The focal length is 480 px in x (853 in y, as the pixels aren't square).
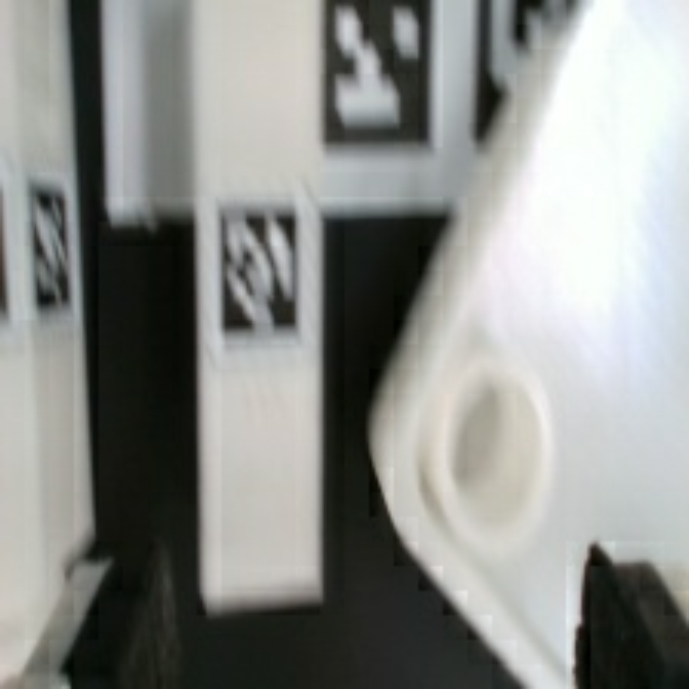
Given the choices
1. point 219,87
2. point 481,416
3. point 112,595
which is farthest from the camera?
point 481,416

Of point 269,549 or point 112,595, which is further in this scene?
point 269,549

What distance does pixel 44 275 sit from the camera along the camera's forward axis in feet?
0.418

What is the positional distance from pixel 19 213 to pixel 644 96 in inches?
7.37

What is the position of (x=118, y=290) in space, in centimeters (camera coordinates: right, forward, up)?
(-7.1, 15.0, 0.8)

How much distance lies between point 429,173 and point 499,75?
0.029 m

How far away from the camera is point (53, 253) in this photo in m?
0.132

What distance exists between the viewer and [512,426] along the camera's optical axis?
5.62 inches

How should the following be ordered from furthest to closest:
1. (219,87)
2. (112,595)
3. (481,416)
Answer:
(481,416), (219,87), (112,595)

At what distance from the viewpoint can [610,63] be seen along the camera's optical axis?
0.161m

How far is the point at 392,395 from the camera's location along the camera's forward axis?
15.1 centimetres

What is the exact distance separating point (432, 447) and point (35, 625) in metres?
0.108

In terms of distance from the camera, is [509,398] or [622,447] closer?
[509,398]

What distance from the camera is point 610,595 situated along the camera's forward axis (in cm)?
7.7

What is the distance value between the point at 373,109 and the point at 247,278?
0.055 meters

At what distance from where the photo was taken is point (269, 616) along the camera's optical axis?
160mm

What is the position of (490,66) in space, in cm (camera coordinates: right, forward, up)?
(4.5, 15.7, 4.9)

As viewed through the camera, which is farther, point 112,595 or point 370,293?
point 370,293

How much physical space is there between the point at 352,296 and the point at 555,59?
79 millimetres

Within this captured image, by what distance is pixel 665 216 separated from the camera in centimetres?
16.6

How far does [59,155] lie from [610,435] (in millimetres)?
179

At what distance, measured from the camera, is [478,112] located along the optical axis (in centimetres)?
15.7

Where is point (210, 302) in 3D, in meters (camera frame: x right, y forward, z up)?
(-0.036, 0.125, 0.005)
